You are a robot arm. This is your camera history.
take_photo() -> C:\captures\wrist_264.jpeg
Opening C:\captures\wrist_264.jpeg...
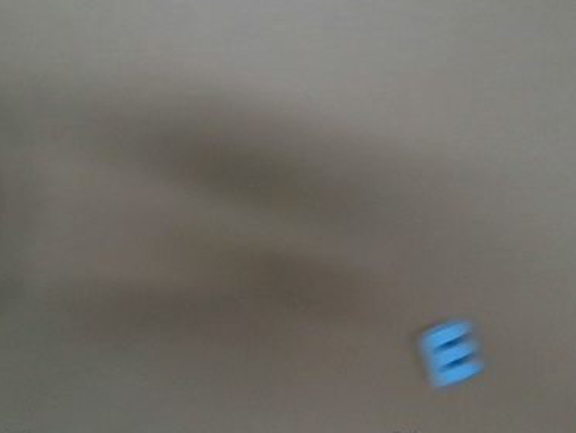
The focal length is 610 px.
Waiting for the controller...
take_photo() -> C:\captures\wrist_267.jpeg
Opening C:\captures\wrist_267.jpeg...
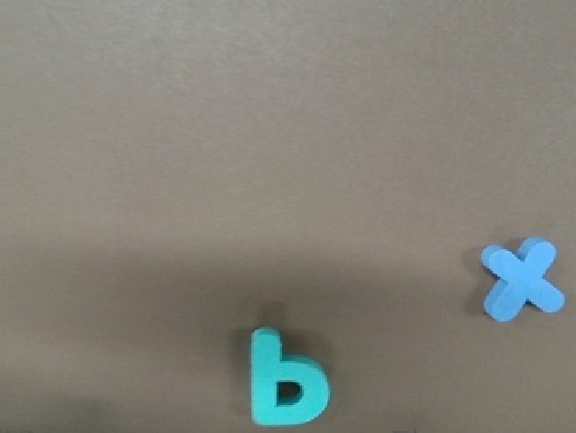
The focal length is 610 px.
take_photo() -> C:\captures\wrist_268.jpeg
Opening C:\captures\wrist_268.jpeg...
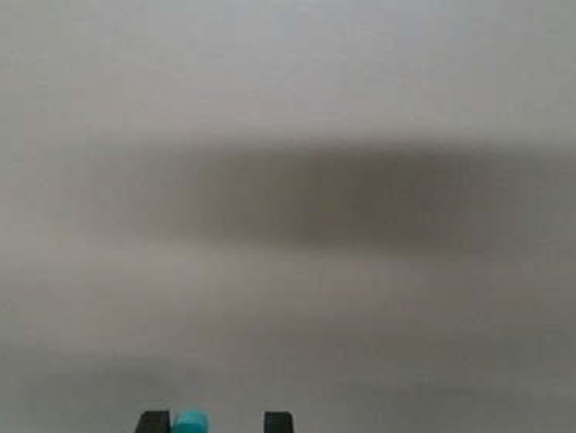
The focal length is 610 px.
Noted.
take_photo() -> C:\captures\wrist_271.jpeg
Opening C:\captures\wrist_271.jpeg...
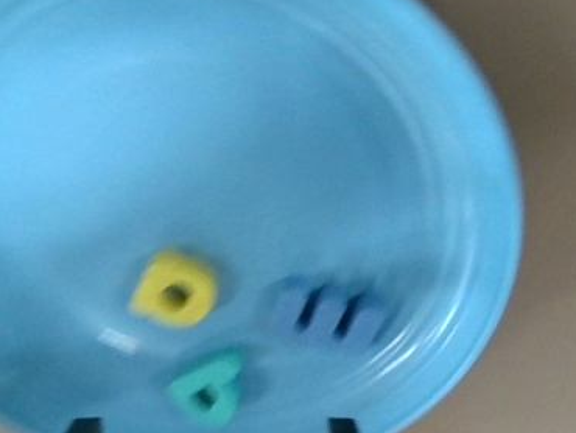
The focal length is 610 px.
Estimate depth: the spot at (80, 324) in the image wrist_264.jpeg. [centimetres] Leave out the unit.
35.1
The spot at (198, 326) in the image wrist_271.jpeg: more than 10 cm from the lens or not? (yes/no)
yes
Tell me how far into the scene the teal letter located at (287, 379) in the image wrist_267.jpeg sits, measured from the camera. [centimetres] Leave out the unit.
18.9
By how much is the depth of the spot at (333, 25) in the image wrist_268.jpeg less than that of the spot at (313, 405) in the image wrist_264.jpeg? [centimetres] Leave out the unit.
21.3
